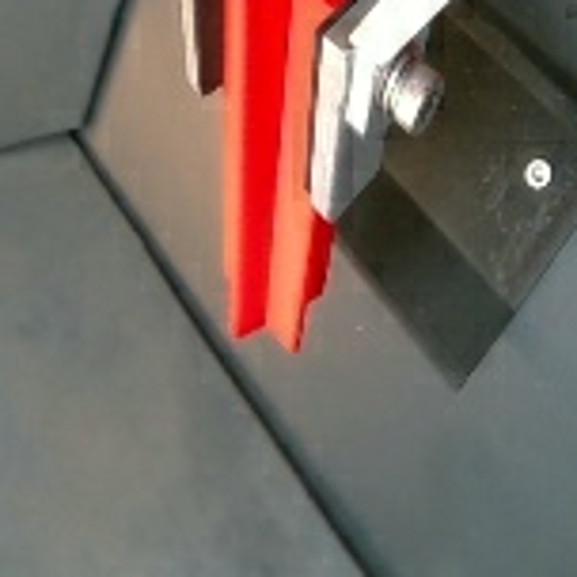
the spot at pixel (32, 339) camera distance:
40.4 cm
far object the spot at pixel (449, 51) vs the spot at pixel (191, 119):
the spot at pixel (191, 119)
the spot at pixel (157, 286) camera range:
41.0 cm
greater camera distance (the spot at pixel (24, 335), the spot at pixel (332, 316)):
the spot at pixel (24, 335)
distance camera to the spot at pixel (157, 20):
38.7 cm
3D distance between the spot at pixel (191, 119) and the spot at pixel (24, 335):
16.4 cm
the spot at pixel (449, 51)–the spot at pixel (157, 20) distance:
20.3 cm
